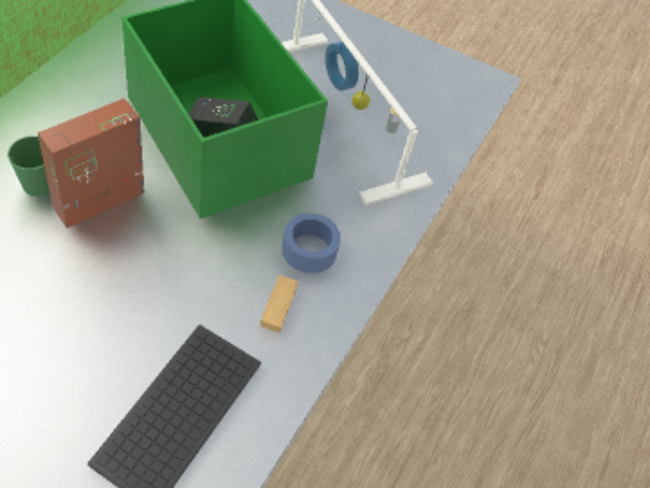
Prompt: I'd like to know which is nearer the camera: the box located at (x=220, y=114) or the keyboard located at (x=173, y=418).
Response: The keyboard

Prompt: Quick one: depth of the surface at (x=162, y=427)? Roughly is fine. Spell it out.
Response: Four feet

Prompt: Any idea how far the box located at (x=220, y=114) is from the keyboard located at (x=173, y=418)? Roughly is fine. Spell it out.
Response: Two feet

Prompt: is the surface at (x=110, y=81) closer than 9 feet to the camera
Response: Yes

Prompt: Can you see whether the surface at (x=386, y=330) or the surface at (x=308, y=213) is farther from the camera?
Response: The surface at (x=386, y=330)

Prompt: The surface at (x=31, y=171) is it farther from camera than the surface at (x=297, y=20)?
Response: No

Prompt: What is the distance between the camera and the surface at (x=328, y=265)? Roughly is fine. Spell it out.
Response: Five feet

Prompt: I'm wondering how far the surface at (x=31, y=171) is from the surface at (x=162, y=427). Roughly is fine. Spell it out.
Response: Two feet

